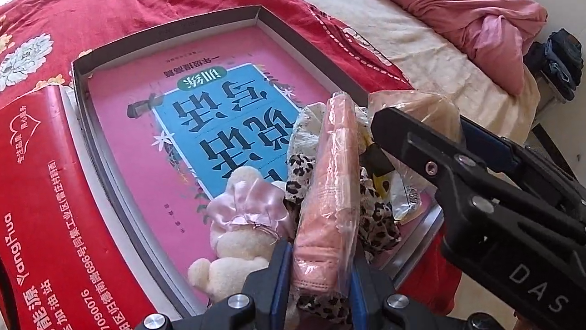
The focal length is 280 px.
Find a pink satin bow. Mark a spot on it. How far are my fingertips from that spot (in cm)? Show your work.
Where the fingertips would meet: pixel (319, 249), depth ≈ 13.1 cm
Pink satin bow: pixel (253, 203), depth ≈ 16.1 cm
Ahead = object depth − fingertip depth = 16.1 − 13.1 = 3.0 cm
Right of the fingertips ≈ -3.9 cm
Down from the fingertips ≈ -1.9 cm
Total distance = √(ahead² + right² + down²) = √(3.0² + (-3.9)² + (-1.9)²) = 5.3 cm
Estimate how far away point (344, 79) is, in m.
0.27
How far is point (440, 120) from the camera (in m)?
0.13
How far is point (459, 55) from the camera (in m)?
0.51
